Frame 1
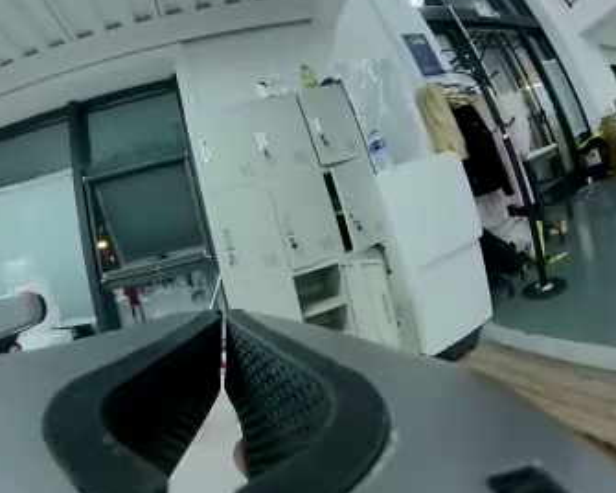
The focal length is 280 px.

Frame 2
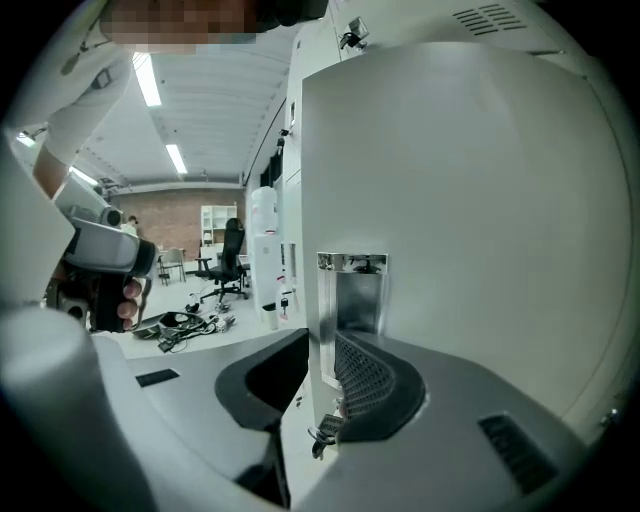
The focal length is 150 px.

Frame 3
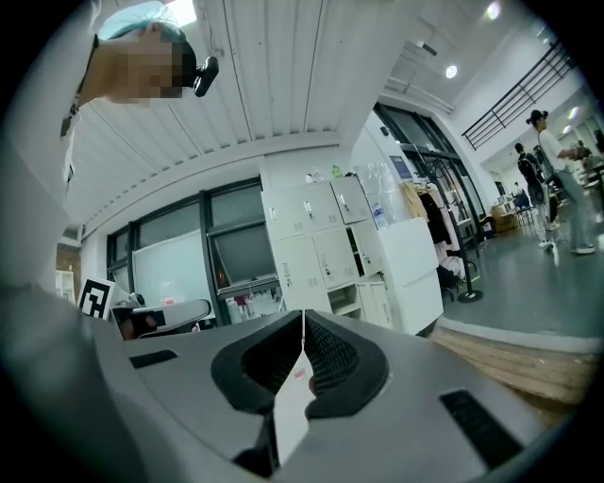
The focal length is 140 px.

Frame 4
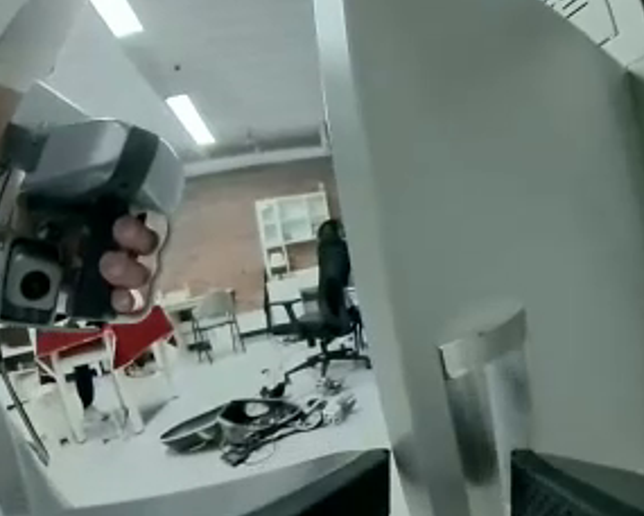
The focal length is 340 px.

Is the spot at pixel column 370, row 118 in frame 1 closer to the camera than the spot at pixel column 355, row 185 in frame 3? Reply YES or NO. NO
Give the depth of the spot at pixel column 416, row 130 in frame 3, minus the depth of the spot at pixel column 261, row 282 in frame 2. 140 centimetres
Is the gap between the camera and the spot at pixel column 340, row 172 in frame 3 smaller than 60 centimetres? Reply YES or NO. NO
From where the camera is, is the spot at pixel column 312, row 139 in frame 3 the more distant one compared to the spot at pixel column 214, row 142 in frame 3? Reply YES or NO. YES
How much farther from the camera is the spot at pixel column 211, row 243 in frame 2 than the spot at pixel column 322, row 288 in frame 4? 128 centimetres
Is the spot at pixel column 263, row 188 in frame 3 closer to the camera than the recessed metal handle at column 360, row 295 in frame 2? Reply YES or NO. NO
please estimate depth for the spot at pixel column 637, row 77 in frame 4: Approx. 17 centimetres
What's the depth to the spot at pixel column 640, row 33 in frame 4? Approx. 16 centimetres
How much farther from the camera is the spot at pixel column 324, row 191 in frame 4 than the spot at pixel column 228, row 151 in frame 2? 254 centimetres
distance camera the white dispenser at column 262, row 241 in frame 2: Approx. 137 centimetres
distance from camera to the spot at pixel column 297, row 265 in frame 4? Approx. 515 centimetres
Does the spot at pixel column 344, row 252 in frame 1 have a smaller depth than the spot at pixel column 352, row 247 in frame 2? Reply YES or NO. NO
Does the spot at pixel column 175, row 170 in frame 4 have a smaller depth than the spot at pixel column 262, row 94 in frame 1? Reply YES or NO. YES
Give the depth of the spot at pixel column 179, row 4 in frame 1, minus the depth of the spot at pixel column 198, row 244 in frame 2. -220 centimetres
